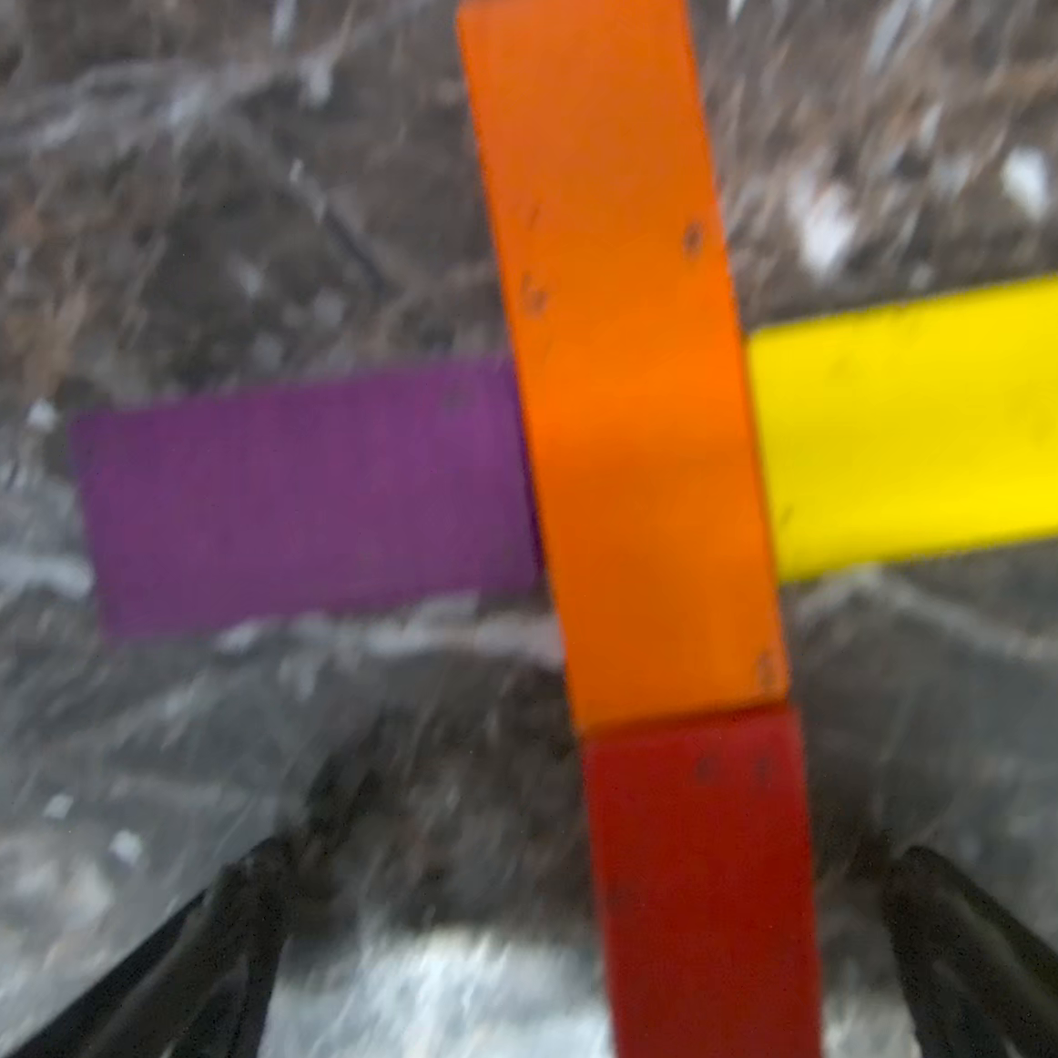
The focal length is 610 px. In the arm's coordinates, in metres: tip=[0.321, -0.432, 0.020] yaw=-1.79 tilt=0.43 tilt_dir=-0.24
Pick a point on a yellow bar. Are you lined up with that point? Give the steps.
Yellow bar: pixel (992, 408)
Going straight down, the gripper lands at: (575, 870)
Gap right in the picture ≈ 0.053 m
Gap up in the picture ≈ 0.065 m
Picture right, in the arm's axes = (cos(yaw), sin(yaw)) = (cos(-1.79), sin(-1.79)) = (-0.217, -0.976)
Picture up, in the arm's axes = (-sin(yaw), cos(yaw)) = (0.976, -0.217)
Move = gap right × picture right + gap up × picture up = 0.053 × (-0.217, -0.976) + 0.065 × (0.976, -0.217) = (0.052, -0.066) m
Goal = tip + move = (0.321, -0.432) + (0.052, -0.066) = (0.373, -0.498) m
Distance to move = √(0.052² + (-0.066)²) = 0.084 m
Lined up (within 0.02 m)? 0.084 ≥ 0.02, so no
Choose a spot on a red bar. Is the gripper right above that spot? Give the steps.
Red bar: pixel (700, 897)
Going straight down, the gripper lands at: (575, 870)
Gap right in the picture ≈ 0.017 m
Gap up in the picture ≈ 0.005 m (measured parallel to the ground, though from here the point appears below the landing spot)
Picture right, in the arm's axes = (cos(yaw), sin(yaw)) = (cos(-1.79), sin(-1.79)) = (-0.217, -0.976)
Picture up, in the arm's axes = (-sin(yaw), cos(yaw)) = (0.976, -0.217)
Move = gap right × picture right + gap up × picture up = 0.017 × (-0.217, -0.976) + 0.005 × (0.976, -0.217) = (0.001, -0.018) m
Goal = tip + move = (0.321, -0.432) + (0.001, -0.018) = (0.322, -0.450) m
Distance to move = √(0.001² + (-0.018)²) = 0.018 m
Lined up (within 0.02 m)? 0.018 < 0.02, so yes
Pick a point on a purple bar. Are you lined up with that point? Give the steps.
Purple bar: pixel (302, 491)
Going straight down, the gripper lands at: (575, 870)
Gap right in the picture ≈ -0.035 m
Gap up in the picture ≈ 0.056 m
Picture right, in the arm's axes = (cos(yaw), sin(yaw)) = (cos(-1.79), sin(-1.79)) = (-0.217, -0.976)
Picture up, in the arm's axes = (-sin(yaw), cos(yaw)) = (0.976, -0.217)
Move = gap right × picture right + gap up × picture up = -0.035 × (-0.217, -0.976) + 0.056 × (0.976, -0.217) = (0.062, 0.022) m
Goal = tip + move = (0.321, -0.432) + (0.062, 0.022) = (0.383, -0.410) m
Distance to move = √(0.062² + 0.022²) = 0.066 m
Lined up (within 0.02 m)? 0.066 ≥ 0.02, so no
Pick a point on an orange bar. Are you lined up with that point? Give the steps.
Orange bar: pixel (623, 380)
Going straight down, the gripper lands at: (575, 870)
Gap right in the picture ≈ 0.006 m
Gap up in the picture ≈ 0.069 m
Picture right, in the arm's axes = (cos(yaw), sin(yaw)) = (cos(-1.79), sin(-1.79)) = (-0.217, -0.976)
Picture up, in the arm's axes = (-sin(yaw), cos(yaw)) = (0.976, -0.217)
Move = gap right × picture right + gap up × picture up = 0.006 × (-0.217, -0.976) + 0.069 × (0.976, -0.217) = (0.066, -0.021) m
Goal = tip + move = (0.321, -0.432) + (0.066, -0.021) = (0.387, -0.453) m
Distance to move = √(0.066² + (-0.021)²) = 0.069 m
Lined up (within 0.02 m)? 0.069 ≥ 0.02, so no
